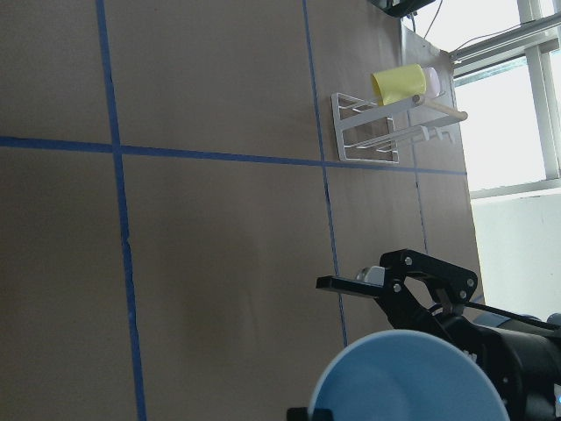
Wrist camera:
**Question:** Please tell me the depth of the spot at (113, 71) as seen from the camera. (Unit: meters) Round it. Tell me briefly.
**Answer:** I'd say 0.47 meters.

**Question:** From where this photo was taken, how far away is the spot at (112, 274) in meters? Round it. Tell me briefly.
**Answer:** Its depth is about 0.44 meters.

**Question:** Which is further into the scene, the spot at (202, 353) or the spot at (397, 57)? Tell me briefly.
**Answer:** The spot at (397, 57) lies farther out.

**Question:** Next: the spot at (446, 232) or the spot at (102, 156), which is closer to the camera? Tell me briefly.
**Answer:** That would be the spot at (102, 156).

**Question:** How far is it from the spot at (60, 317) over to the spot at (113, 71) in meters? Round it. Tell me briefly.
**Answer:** They're about 0.27 meters apart.

